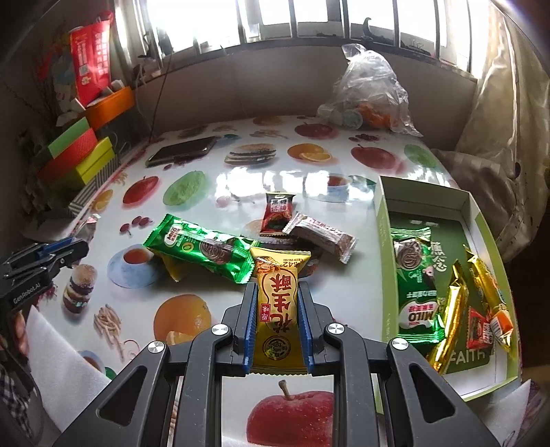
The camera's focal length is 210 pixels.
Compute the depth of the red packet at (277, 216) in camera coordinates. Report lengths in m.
Estimated at 0.240 m.
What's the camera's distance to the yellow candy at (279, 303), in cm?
I'd estimate 10.5 cm.
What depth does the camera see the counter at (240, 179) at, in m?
It's about 0.316 m away.
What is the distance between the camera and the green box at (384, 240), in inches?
The camera is 7.4 in from the green box at (384, 240).
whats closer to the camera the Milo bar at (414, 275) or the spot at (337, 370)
The spot at (337, 370).
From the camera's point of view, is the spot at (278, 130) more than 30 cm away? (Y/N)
Y
